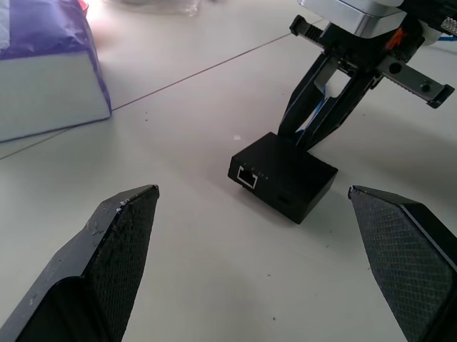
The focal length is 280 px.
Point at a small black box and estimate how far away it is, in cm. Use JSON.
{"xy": [283, 174], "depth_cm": 17.1}
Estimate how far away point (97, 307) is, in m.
0.060
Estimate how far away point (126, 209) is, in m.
0.073
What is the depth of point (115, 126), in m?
0.227
